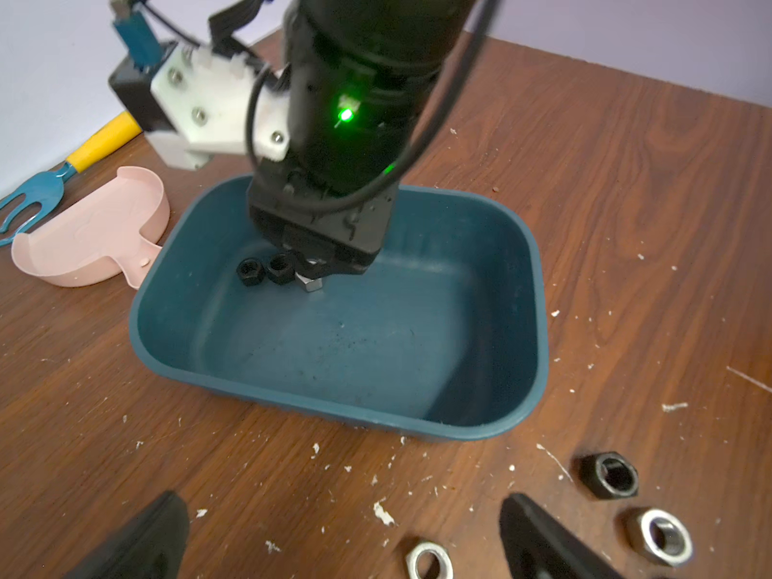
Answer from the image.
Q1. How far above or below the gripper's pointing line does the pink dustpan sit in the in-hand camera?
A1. Up by 0.004 m

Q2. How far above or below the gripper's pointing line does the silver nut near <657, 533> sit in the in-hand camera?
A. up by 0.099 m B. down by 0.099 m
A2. B

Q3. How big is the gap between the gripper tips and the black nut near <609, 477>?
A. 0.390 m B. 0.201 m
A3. B

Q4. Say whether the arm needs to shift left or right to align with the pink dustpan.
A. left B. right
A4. A

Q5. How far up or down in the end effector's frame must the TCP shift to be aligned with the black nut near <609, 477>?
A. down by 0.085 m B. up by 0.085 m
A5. A

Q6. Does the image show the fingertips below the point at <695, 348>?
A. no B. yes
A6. B

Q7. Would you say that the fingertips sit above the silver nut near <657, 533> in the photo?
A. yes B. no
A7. A

